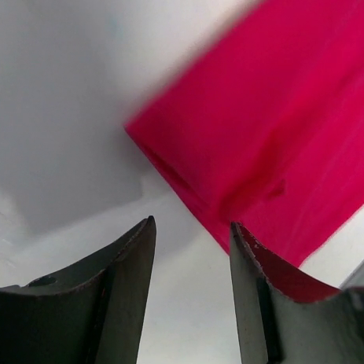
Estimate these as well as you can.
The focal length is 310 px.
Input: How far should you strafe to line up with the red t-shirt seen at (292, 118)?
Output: 5.9 cm right, approximately.
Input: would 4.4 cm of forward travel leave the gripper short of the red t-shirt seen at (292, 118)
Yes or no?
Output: yes
